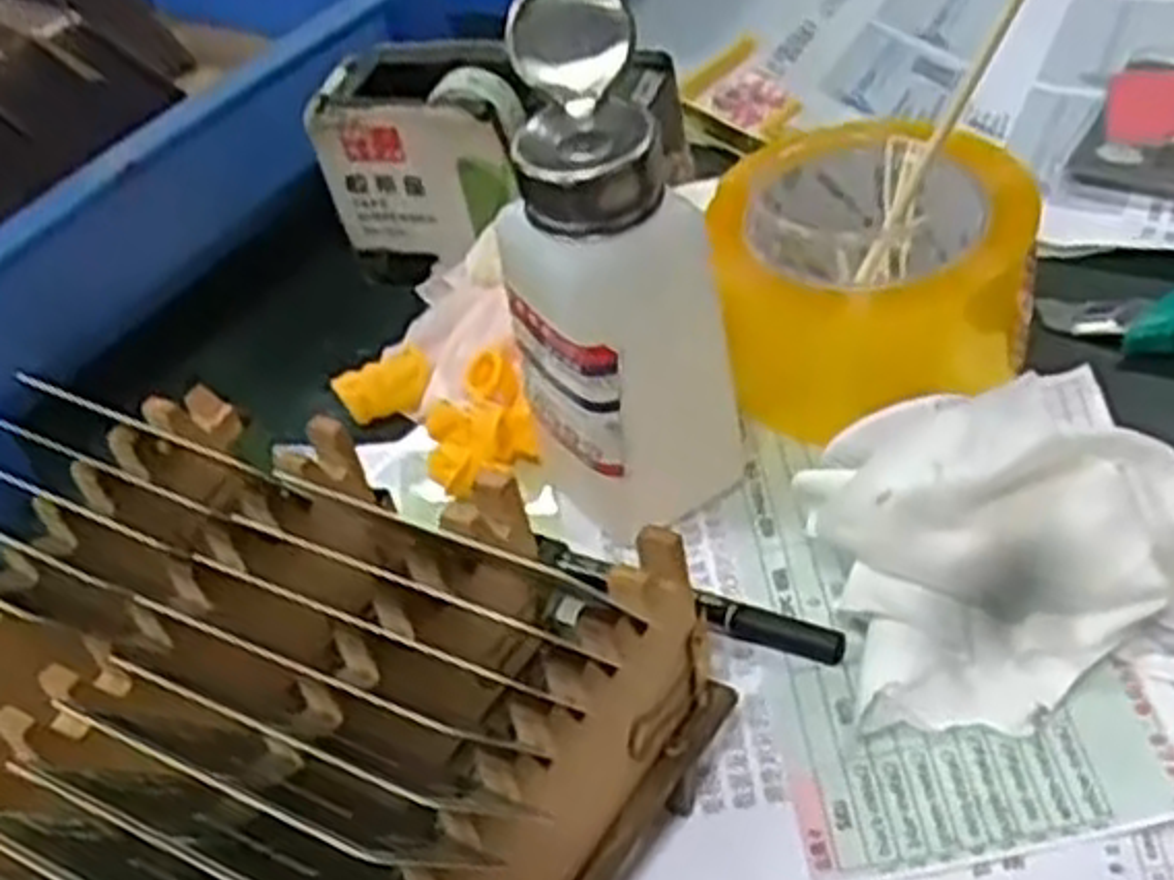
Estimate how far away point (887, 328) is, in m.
0.416
